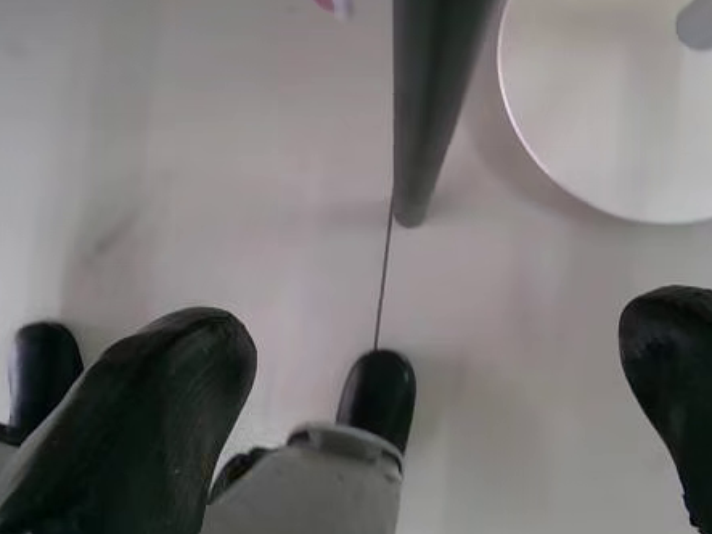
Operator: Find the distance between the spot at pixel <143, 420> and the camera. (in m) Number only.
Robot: 0.070
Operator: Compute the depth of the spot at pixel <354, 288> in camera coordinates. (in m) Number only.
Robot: 0.655
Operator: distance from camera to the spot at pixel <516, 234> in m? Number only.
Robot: 0.648
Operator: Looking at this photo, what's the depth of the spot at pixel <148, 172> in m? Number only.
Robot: 0.680
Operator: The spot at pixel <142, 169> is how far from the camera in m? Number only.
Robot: 0.681
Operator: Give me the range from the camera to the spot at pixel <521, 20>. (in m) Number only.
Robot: 0.620
